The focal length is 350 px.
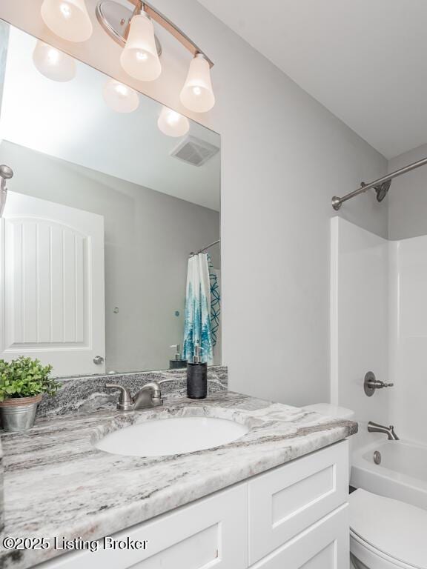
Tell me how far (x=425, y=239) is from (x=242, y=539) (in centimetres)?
245

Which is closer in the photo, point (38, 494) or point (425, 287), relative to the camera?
point (38, 494)

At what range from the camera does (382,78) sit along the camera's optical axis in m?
1.88

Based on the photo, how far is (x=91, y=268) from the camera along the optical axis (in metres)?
1.08

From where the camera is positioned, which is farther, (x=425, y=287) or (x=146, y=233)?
(x=425, y=287)

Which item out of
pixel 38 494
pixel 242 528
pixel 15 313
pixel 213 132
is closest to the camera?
pixel 38 494

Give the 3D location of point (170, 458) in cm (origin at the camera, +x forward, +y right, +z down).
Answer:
(67, -8, 33)

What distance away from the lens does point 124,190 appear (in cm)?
118

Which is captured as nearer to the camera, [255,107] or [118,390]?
[118,390]

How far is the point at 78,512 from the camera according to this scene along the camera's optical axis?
1.59 ft

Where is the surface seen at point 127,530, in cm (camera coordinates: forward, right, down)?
(53, -13, 37)

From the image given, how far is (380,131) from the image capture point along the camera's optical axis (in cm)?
238

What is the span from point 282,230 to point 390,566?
4.30 ft

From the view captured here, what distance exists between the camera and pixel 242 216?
1519 mm

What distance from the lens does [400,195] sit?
107 inches

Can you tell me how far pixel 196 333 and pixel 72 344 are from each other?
47cm

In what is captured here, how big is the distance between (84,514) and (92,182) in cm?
91

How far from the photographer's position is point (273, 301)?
1.64 metres

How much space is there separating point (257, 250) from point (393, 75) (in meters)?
1.24

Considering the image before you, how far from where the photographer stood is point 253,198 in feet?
5.15

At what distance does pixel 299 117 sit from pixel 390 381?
1891 mm

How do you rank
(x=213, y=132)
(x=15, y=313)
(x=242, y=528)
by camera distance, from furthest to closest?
(x=213, y=132)
(x=15, y=313)
(x=242, y=528)

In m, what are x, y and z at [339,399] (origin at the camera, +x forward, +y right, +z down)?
(1.95, 0.70, 0.64)
